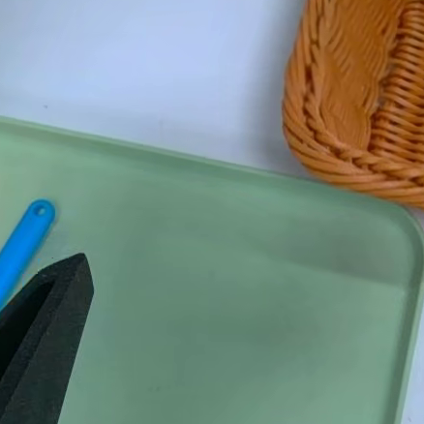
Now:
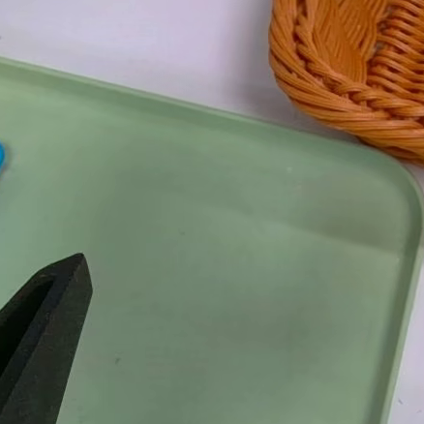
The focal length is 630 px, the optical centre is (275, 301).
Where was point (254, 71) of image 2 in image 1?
[271, 127]
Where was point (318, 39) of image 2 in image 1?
[325, 110]
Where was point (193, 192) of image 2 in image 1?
[219, 238]
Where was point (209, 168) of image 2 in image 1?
[233, 217]
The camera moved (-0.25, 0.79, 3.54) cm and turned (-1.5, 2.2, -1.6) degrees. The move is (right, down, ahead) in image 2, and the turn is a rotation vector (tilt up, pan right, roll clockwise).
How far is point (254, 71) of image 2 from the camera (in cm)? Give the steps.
Same point in image 1: (271, 127)
Lens distortion: small
With the camera's turn undone = (271, 127) rotated by (1.5, -2.2, 1.6) degrees = (252, 109)
Disparity in y = 109 - 71 = 38 px
Pixels from centre = 109 - 301 = -192 px
Depth = (focal length * move down - pixels from centre * move ahead) / disparity = (630 * 0.79 - (-192) * 3.54) / 38 = (497.7 - (-679.68)) / 38 = 1177.38 / 38 = 31.0 cm
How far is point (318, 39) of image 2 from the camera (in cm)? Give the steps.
Same point in image 1: (325, 110)
Lens distortion: small
With the camera's turn undone = (325, 110) rotated by (1.5, -2.2, 1.6) degrees = (307, 93)
Disparity in y = 93 - 39 = 54 px
Pixels from centre = 93 - 301 = -208 px
Depth = (focal length * move down - pixels from centre * move ahead) / disparity = (630 * 0.79 - (-208) * 3.54) / 54 = (497.7 - (-736.32)) / 54 = 1234.02 / 54 = 22.9 cm
